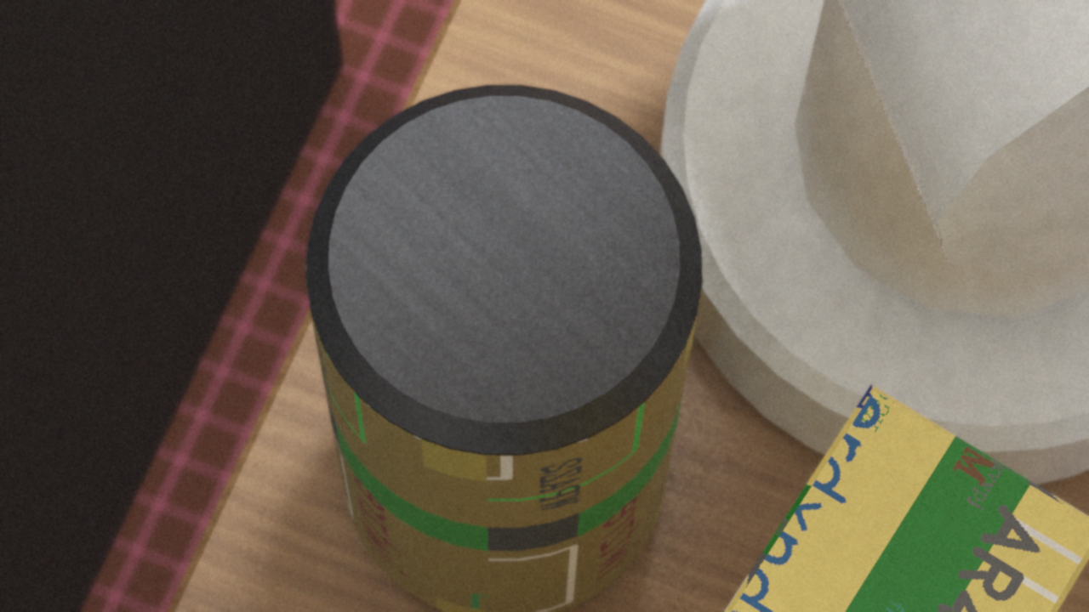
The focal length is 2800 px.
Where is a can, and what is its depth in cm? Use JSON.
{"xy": [504, 343], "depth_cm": 45.5}
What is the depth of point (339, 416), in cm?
48.8
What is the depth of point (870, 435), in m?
0.380
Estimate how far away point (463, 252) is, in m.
0.461
